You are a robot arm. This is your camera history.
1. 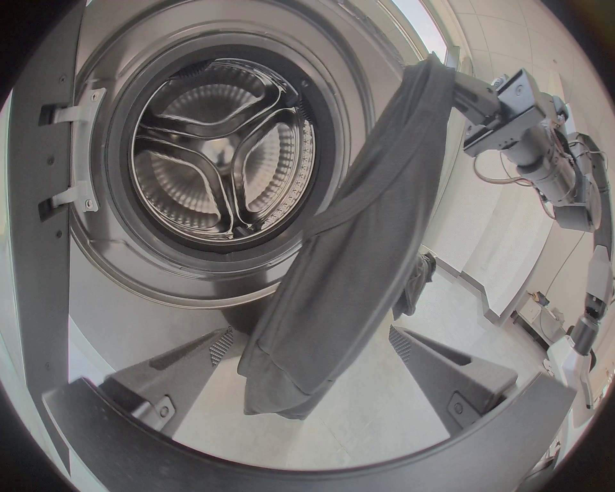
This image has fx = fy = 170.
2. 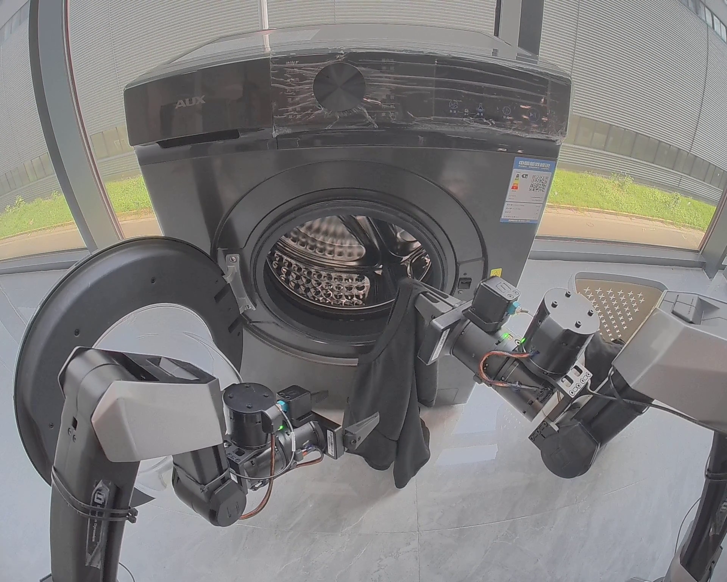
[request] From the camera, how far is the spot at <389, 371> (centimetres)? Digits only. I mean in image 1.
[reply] 47.4
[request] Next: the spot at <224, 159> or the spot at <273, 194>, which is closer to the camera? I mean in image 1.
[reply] spot at <224, 159>
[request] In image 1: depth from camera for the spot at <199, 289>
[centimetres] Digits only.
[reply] 22.7
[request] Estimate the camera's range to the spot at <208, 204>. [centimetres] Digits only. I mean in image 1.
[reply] 44.7
